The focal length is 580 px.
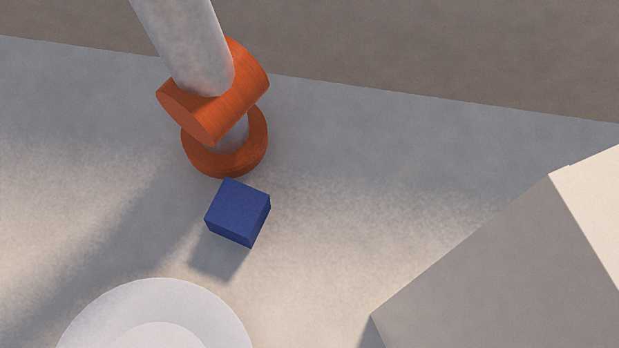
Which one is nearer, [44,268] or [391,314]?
[391,314]

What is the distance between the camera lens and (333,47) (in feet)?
3.933

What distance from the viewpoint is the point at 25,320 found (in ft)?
2.368

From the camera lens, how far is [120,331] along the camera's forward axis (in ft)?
2.350

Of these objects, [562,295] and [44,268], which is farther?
[44,268]

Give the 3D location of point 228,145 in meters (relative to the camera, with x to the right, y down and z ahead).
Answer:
(-0.104, -0.037, 0.742)

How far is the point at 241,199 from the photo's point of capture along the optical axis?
720 mm

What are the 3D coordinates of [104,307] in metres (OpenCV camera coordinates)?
(-0.253, 0.165, 0.715)

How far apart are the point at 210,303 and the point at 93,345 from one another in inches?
5.85

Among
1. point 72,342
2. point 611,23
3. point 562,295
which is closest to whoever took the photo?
point 562,295

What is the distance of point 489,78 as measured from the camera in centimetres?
122.2

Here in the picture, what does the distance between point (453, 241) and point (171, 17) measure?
0.468 meters

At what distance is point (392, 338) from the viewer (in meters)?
0.662

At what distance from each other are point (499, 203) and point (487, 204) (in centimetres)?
1.7

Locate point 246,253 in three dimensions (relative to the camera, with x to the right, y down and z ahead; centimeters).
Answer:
(-8.3, 10.4, 75.9)

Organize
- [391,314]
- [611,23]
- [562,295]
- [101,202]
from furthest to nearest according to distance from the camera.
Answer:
[611,23]
[101,202]
[391,314]
[562,295]

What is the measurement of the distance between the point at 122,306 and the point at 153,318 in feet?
0.135

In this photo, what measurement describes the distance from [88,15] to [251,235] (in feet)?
2.487

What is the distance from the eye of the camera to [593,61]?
111.3cm

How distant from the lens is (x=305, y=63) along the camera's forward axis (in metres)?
1.272

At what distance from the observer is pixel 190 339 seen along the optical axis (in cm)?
71.7

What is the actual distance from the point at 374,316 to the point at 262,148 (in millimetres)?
261

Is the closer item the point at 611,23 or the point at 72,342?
the point at 72,342
